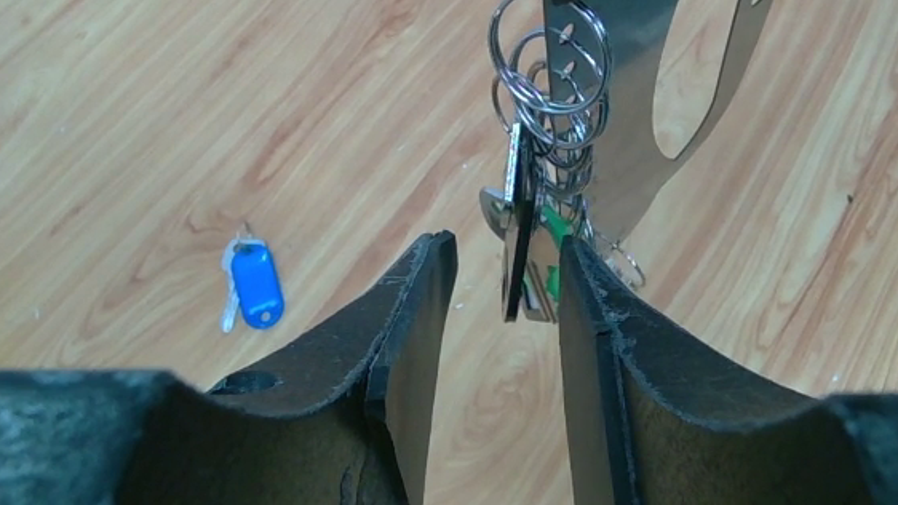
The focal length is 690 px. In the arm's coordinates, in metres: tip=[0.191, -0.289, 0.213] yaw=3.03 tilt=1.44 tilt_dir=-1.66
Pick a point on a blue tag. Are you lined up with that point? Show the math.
Blue tag: pixel (251, 262)
Going straight down, the gripper lands at: (499, 250)
Gap right in the image ≈ -0.164 m
Gap up in the image ≈ 0.087 m
Image right, in the arm's axes = (cos(yaw), sin(yaw)) = (cos(3.03), sin(3.03)) = (-0.994, 0.111)
Image up, in the arm's axes = (-sin(yaw), cos(yaw)) = (-0.111, -0.994)
Move = gap right × image right + gap up × image up = -0.164 × (-0.994, 0.111) + 0.087 × (-0.111, -0.994) = (0.153, -0.105) m
Target = tip + move = (0.191, -0.289) + (0.153, -0.105) = (0.344, -0.394) m
Distance to move = √(0.153² + (-0.105)²) = 0.186 m
Lined up (within 0.02 m)? 0.186 ≥ 0.02, so no
